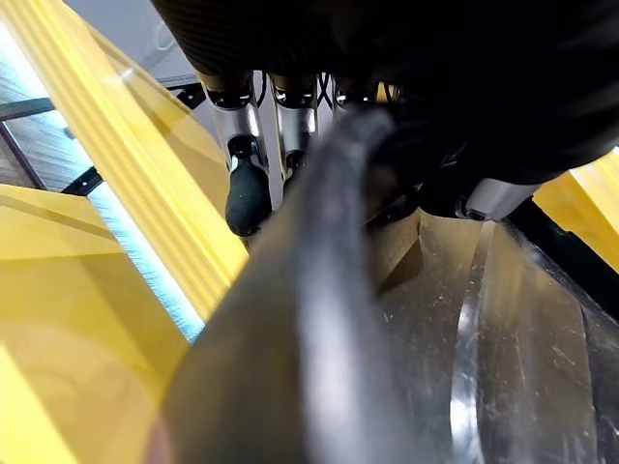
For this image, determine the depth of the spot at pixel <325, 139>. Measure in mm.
84 mm
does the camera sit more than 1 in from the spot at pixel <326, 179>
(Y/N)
Y
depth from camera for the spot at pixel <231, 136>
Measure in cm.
12.2 cm
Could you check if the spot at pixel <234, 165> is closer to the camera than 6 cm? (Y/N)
N
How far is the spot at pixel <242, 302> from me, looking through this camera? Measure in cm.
7.4 cm
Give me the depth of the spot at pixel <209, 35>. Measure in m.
0.071 m
